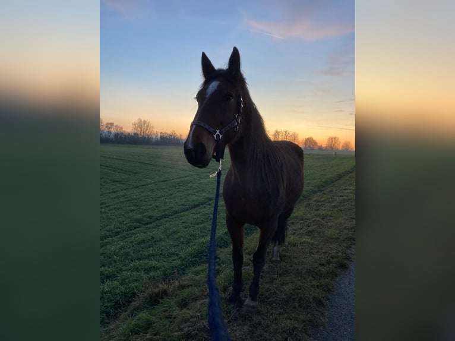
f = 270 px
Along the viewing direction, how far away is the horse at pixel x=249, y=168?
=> 81.4 inches
